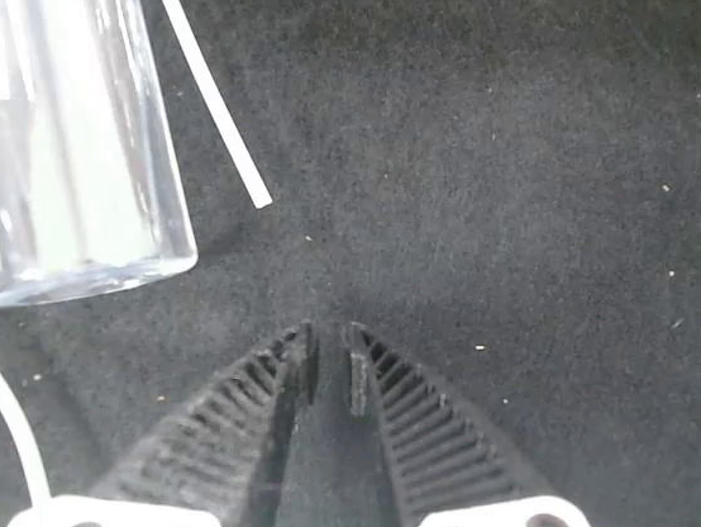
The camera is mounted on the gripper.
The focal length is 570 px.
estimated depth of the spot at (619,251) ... 15.3 cm
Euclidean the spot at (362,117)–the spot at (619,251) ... 7.8 cm
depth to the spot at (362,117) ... 15.3 cm
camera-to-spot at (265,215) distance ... 15.1 cm
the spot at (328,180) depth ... 15.2 cm
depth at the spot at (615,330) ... 15.3 cm
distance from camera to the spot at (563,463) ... 14.6 cm
